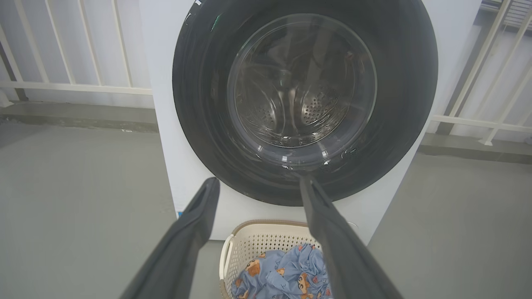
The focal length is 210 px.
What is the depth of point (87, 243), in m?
0.579
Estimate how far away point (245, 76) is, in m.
0.408
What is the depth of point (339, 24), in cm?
34.7
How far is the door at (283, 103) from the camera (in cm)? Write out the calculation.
Physical size ≈ 46.6 cm
Edge pixels: (175, 103), (432, 103)
Size in the image = 432 - 175 = 257 px
Depth = focal length * physical size / size in the image = 210 * 46.6 / 257 = 38.1 cm
